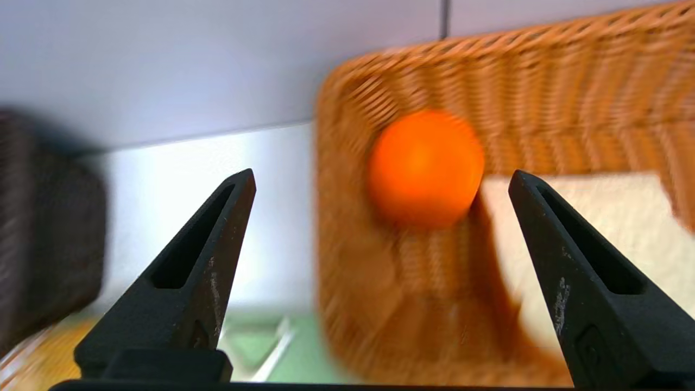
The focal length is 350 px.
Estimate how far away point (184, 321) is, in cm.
7.3
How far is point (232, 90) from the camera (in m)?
0.280
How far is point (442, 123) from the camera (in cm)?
22.2
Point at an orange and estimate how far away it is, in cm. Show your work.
Location: (426, 168)
Opposite edges: (372, 152), (480, 185)
Apparent span = sqrt((480 - 372)^2 + (185 - 152)^2) = 113 px
Actual span: about 7.1 cm
Distance = focal length * actual span / apparent span = 350 * 7.1 / 113 = 22.0 cm
